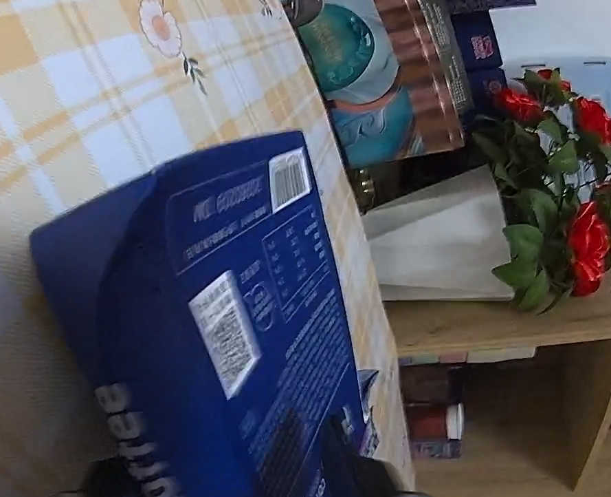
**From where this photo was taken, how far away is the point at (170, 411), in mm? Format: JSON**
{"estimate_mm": 79}

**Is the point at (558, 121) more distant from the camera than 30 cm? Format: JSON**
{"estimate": true}

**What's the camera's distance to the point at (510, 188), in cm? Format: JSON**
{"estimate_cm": 44.6}

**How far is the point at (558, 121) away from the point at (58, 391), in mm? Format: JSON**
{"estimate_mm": 490}

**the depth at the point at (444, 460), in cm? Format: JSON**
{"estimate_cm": 78.9}

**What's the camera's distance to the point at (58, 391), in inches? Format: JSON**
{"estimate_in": 3.6}

